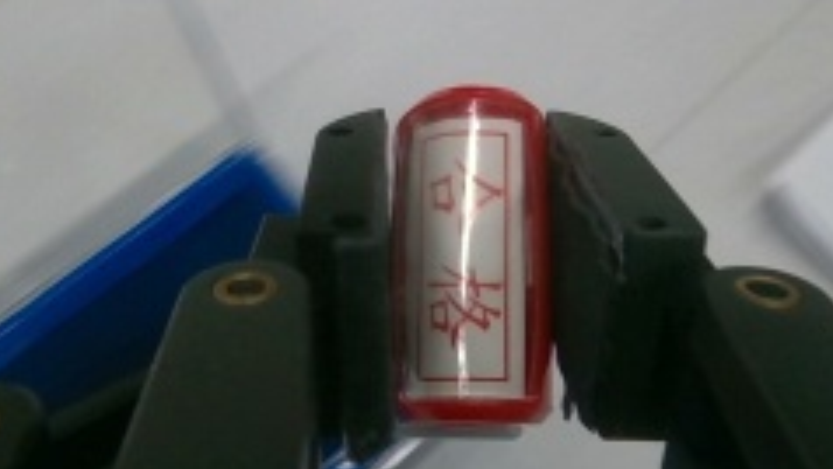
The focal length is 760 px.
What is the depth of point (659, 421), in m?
0.090
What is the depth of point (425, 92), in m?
0.224
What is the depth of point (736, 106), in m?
0.229
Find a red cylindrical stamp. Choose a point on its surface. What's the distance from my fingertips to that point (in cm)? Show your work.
Where the fingertips would meet: pixel (446, 215), depth ≈ 10.8 cm
Red cylindrical stamp: pixel (470, 134), depth ≈ 10.7 cm
Ahead = object depth − fingertip depth = 10.7 − 10.8 = -0.1 cm
Right of the fingertips ≈ 0.3 cm
Down from the fingertips ≈ -1.1 cm
Straight-line distance = √(ahead² + right² + down²) = √((-0.1)² + 0.3² + (-1.1)²) = 1.1 cm
